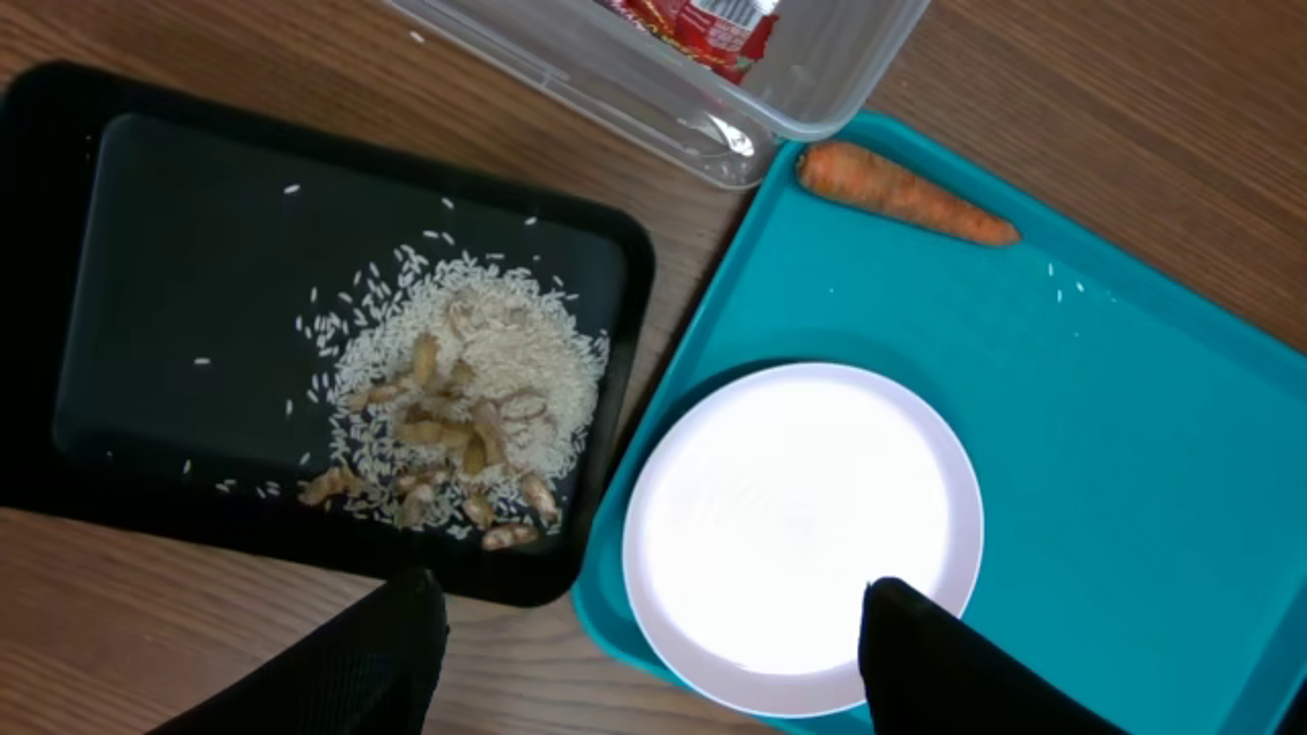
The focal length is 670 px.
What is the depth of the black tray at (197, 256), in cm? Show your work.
True size ~ 19.8 cm
Opposite edges: (245, 551), (339, 139)
Size in the image = sqrt((339 - 245)**2 + (551 - 139)**2) = 423 px
Distance = focal length * true size / size in the image = 670 * 19.8 / 423 = 31.4 cm
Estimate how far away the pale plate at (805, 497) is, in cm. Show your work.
True size ~ 18.6 cm
Opposite edges: (663, 657), (937, 412)
Size in the image = sqrt((937 - 663)**2 + (657 - 412)**2) = 368 px
Distance = focal length * true size / size in the image = 670 * 18.6 / 368 = 33.9 cm
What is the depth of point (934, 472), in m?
0.34
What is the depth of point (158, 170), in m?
0.30
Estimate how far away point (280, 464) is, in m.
0.32
